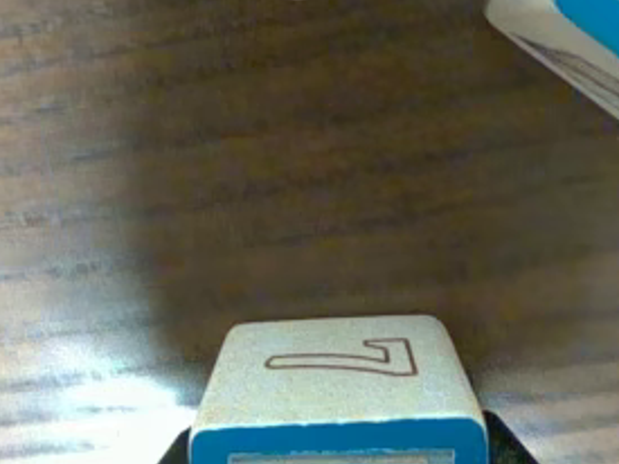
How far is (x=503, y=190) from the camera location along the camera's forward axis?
9.8cm

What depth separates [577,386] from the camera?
10.4 centimetres

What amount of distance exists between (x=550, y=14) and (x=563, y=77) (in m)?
0.027

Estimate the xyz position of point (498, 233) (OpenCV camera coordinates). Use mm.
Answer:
(26, 0, 99)

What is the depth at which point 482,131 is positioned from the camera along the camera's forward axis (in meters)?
0.096

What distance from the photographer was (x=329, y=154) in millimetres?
97

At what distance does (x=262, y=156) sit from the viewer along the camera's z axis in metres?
0.098

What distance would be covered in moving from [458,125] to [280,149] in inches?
0.93

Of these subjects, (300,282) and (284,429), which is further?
(300,282)

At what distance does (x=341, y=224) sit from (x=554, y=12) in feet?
0.143

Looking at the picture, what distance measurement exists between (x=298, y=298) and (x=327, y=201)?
0.014m

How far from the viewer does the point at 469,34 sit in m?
0.093

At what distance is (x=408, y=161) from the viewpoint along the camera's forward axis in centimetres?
9.7

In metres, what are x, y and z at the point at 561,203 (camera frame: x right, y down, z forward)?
(0.034, -0.004, 0.098)

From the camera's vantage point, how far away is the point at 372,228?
100 mm

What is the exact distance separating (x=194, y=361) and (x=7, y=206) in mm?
34

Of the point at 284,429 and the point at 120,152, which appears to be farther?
the point at 120,152

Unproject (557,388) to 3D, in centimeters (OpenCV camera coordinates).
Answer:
(3.5, 2.2, 10.4)

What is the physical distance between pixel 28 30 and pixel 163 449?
0.062 m

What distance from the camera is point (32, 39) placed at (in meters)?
0.095
